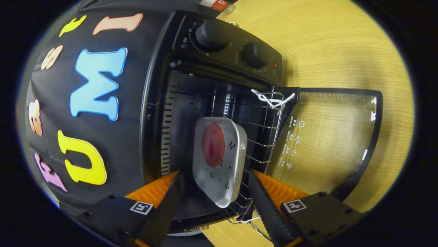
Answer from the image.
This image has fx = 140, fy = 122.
1. How do the spot at pixel [150, 142] and the spot at pixel [130, 49] compare, which is closer to the camera?
spot at pixel [150, 142]
2. What's the camera depth reading for the spot at pixel [111, 155] (cm)?
45.5
3. Need depth of the spot at pixel [308, 96] from the camera. (Unit: cm)
15.9
